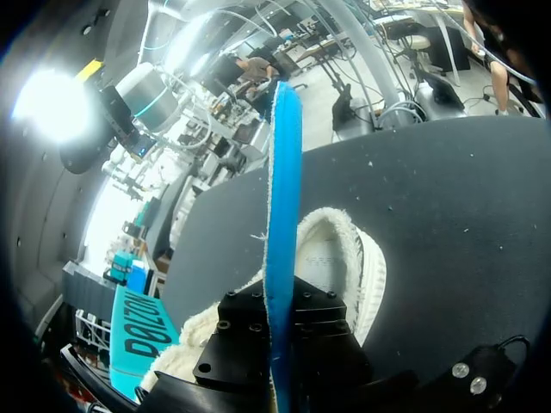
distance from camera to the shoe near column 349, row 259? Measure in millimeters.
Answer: About 105 millimeters from the camera.
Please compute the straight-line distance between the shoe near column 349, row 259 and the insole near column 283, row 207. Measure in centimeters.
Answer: ~6.5 centimeters
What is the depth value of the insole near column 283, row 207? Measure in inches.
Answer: I'd say 2.6 inches.
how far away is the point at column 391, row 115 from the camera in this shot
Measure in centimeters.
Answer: It's 67.8 centimeters away.
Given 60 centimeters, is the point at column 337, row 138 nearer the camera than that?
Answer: No
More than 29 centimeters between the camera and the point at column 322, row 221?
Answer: No
